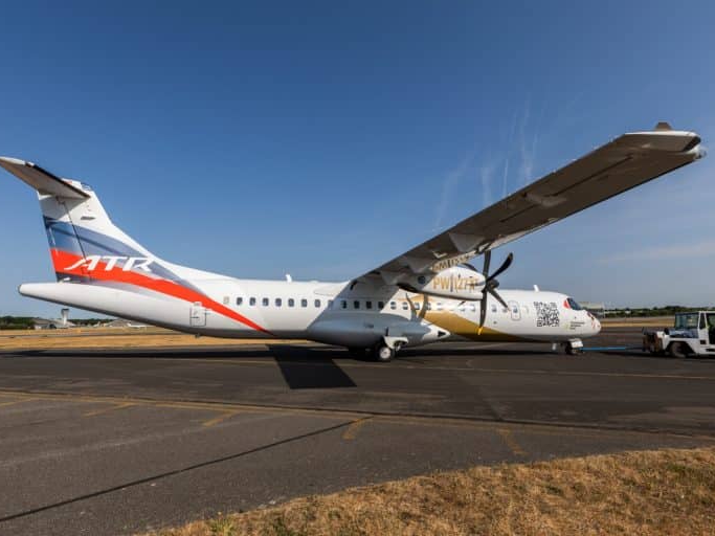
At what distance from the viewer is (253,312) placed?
55.2 feet

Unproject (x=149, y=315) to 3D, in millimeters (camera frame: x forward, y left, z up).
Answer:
(15607, 7826, -1801)

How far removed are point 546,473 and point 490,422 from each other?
104 inches

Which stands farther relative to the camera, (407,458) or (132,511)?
(407,458)

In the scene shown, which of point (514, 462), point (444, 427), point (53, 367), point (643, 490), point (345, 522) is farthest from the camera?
point (53, 367)

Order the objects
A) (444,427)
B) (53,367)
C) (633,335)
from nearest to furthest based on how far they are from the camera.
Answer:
1. (444,427)
2. (53,367)
3. (633,335)

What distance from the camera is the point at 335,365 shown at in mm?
15546

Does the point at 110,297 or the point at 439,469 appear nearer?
the point at 439,469

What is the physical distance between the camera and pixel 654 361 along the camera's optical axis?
17782 mm

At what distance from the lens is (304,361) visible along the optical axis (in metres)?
16.7

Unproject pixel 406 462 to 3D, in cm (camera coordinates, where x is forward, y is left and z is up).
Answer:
(507, -58, -231)

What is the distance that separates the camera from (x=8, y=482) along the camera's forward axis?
435 centimetres

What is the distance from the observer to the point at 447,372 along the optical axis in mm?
13975

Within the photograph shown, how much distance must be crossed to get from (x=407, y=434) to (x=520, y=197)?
735cm

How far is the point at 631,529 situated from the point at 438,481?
164 centimetres

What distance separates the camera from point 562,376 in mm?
12959

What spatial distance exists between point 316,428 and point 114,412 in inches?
155

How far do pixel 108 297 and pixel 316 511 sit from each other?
14.8 metres

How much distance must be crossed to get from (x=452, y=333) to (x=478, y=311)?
1.58 metres

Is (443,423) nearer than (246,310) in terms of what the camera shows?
Yes

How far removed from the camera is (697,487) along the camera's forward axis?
13.6 feet

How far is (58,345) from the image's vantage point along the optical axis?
85.8ft

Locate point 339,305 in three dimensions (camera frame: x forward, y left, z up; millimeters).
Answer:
(17888, 770, -1584)
